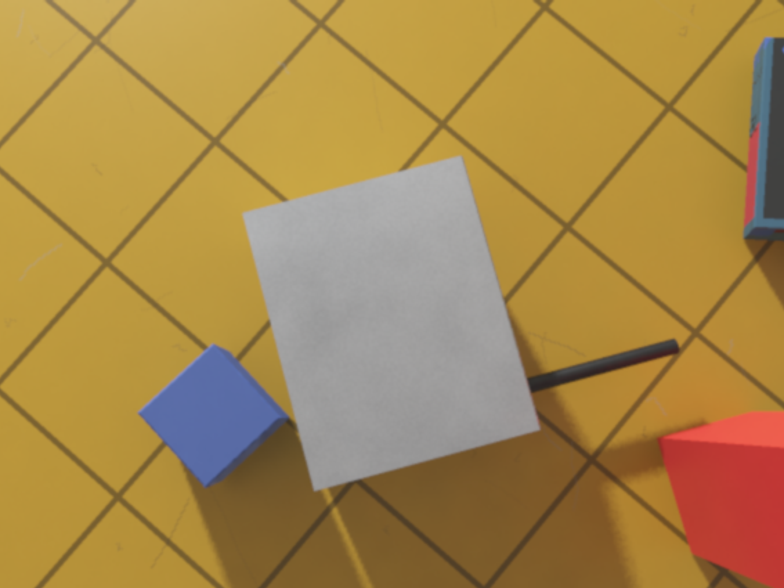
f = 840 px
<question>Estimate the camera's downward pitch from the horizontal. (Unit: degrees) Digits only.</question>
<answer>82</answer>
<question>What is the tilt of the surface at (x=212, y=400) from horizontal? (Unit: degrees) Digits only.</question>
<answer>0</answer>
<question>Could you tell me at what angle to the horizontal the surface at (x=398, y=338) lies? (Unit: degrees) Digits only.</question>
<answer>0</answer>
